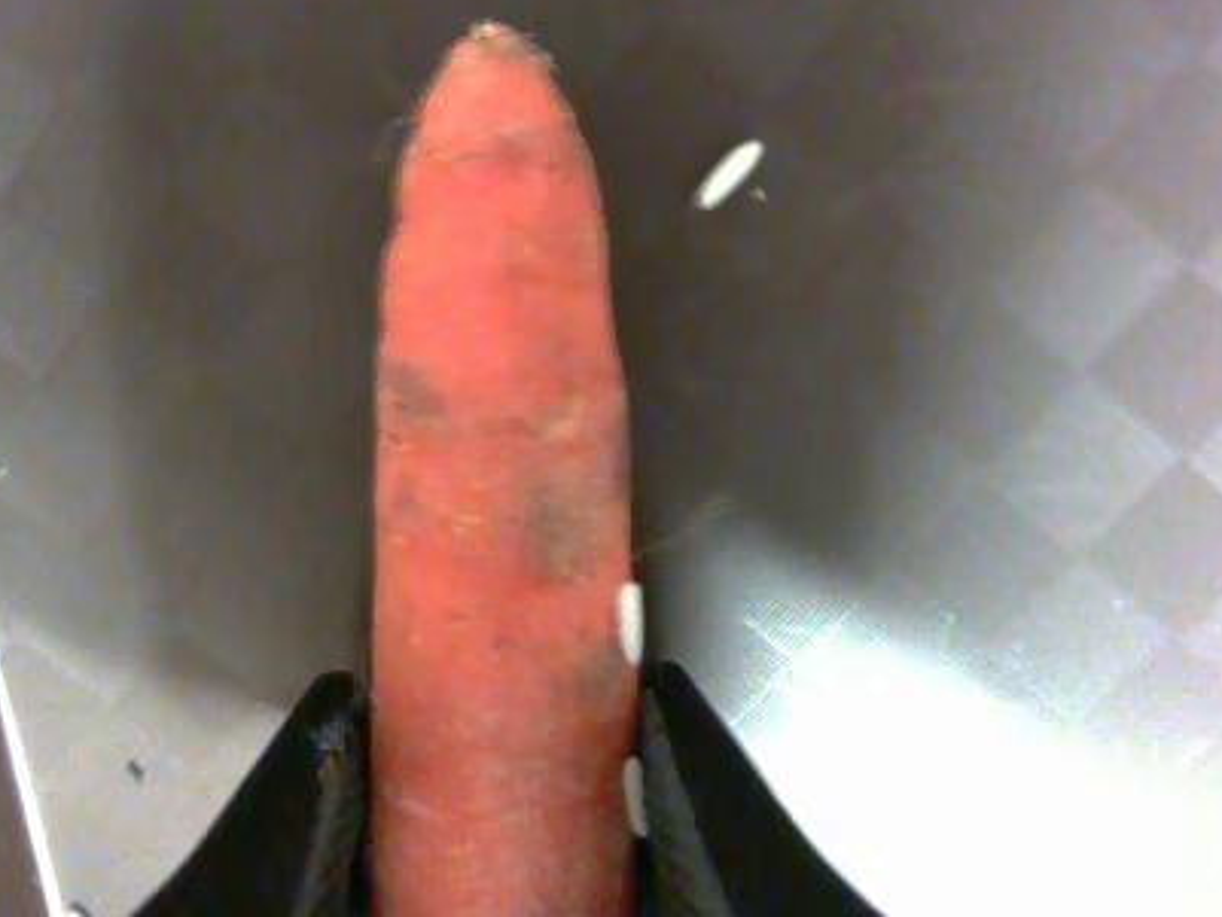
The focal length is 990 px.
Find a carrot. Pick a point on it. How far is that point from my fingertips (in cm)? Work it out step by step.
Where the fingertips would meet: at (497, 719), depth ~ 9.5 cm
Carrot: at (504, 674), depth ~ 7.5 cm
Ahead = object depth - fingertip depth = 7.5 - 9.5 = -2.0 cm
Right of the fingertips ~ 0.1 cm
Down from the fingertips ~ -1.0 cm
Distance = sqrt(ahead**2 + right**2 + down**2) = sqrt((-2.0)**2 + 0.1**2 + (-1.0)**2) = 2.2 cm
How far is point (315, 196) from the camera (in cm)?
8.9
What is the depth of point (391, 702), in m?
0.078
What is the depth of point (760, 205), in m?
0.087
